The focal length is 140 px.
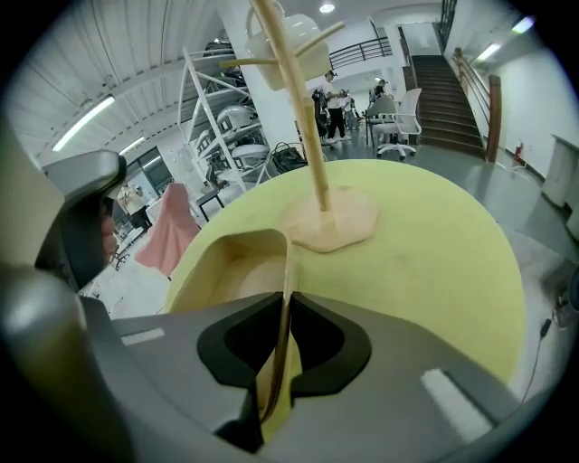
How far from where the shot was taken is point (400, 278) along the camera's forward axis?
111 millimetres

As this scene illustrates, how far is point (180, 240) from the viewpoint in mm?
948

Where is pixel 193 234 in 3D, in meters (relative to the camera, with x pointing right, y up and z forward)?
(-0.837, -0.070, 1.039)

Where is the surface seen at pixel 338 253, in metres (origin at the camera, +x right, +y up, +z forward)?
(0.059, -0.033, 0.157)

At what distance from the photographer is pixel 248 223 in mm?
272

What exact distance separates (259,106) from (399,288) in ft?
5.159

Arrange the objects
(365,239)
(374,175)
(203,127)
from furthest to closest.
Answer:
(203,127), (374,175), (365,239)

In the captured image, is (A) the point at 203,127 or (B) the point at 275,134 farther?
(A) the point at 203,127

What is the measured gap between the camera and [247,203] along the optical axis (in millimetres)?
350

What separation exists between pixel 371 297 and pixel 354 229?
8.7 centimetres

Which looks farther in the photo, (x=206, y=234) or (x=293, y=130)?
(x=293, y=130)

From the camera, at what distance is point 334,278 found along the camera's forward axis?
13.7 cm

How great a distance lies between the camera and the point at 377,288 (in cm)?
11.3

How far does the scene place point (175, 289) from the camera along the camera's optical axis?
8.28 inches

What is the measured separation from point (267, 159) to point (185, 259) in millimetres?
1404

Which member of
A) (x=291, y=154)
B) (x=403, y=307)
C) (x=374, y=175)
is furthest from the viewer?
(x=291, y=154)

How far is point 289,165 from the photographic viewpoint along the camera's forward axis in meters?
1.064

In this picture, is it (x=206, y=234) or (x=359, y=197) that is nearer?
(x=359, y=197)

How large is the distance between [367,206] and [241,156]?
139.7 centimetres

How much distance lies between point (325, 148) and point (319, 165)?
2763 mm

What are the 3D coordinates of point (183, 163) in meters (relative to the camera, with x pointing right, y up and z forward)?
(-4.036, 2.408, 4.124)

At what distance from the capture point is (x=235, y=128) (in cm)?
107.0

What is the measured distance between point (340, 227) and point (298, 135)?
1442 millimetres
